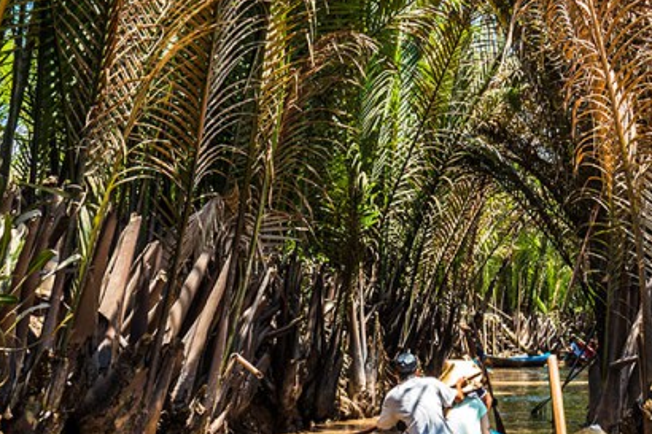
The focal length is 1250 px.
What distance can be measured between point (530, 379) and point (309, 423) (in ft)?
50.5

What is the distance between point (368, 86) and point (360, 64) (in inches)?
132

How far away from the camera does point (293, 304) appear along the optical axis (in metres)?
13.7

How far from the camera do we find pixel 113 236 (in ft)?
27.3

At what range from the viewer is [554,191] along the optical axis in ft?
28.4

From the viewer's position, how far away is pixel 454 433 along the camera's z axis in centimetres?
803

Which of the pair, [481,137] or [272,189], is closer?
[481,137]

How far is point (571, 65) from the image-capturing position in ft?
23.9

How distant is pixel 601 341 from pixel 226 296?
3316mm

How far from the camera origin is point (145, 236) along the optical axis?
1027 cm

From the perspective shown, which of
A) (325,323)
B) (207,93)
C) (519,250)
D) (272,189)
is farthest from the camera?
(519,250)

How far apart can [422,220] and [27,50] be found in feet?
27.7

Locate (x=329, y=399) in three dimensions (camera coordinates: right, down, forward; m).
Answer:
(0.06, 2.19, 15.16)

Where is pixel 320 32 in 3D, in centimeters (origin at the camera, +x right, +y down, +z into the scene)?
(-4, -150, 1017)

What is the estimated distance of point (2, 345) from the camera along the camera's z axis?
7.68m

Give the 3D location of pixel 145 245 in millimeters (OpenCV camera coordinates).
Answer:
(-1364, 216, 9843)

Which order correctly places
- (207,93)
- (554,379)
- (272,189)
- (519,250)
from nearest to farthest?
1. (554,379)
2. (207,93)
3. (272,189)
4. (519,250)

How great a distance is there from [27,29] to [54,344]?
84.3 inches

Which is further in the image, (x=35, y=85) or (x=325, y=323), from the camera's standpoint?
(x=325, y=323)

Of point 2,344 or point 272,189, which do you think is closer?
point 2,344

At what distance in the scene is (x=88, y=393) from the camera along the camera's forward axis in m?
9.04

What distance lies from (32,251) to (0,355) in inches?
27.9

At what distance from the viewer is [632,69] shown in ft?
21.5
